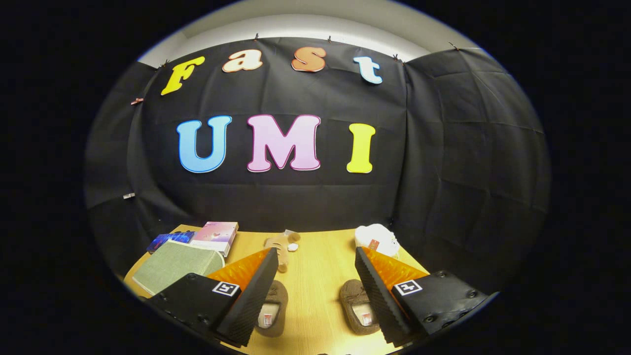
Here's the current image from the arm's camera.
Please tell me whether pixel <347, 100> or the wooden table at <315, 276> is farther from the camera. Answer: pixel <347, 100>
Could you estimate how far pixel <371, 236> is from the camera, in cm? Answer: 52.8 cm
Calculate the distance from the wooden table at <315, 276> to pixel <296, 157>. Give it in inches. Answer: 24.0 in
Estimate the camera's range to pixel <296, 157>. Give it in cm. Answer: 78.2 cm
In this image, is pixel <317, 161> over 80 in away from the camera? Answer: no
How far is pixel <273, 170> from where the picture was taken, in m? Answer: 0.768 m
